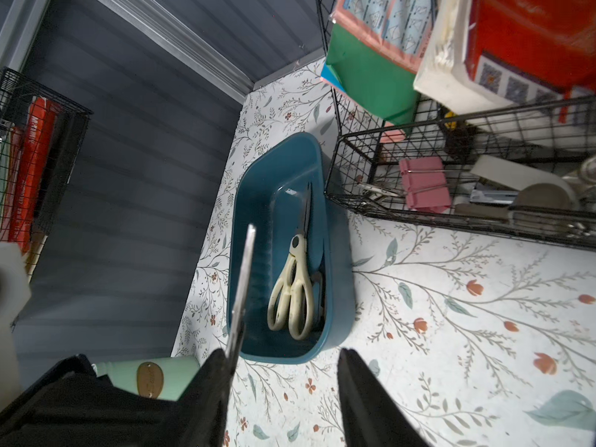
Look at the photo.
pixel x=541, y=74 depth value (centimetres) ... 15.8
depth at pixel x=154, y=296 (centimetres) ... 54.0
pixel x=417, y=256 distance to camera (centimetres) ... 24.8
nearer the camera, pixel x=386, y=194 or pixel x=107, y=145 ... pixel x=386, y=194
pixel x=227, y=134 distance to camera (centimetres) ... 61.8
